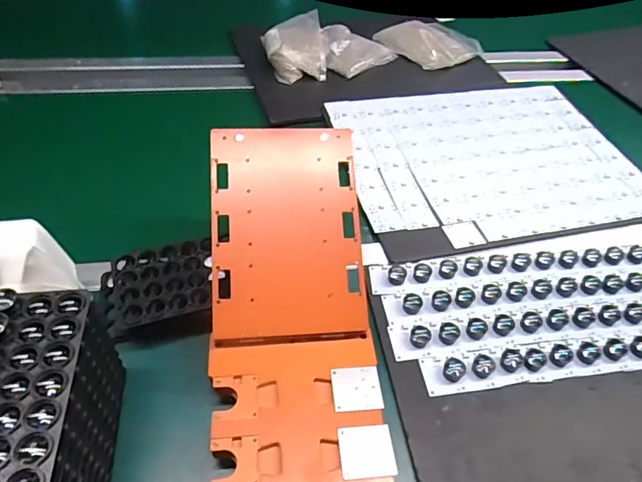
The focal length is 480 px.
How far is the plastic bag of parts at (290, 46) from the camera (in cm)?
93.9
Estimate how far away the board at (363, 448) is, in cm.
43.6
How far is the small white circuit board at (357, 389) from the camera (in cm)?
47.6
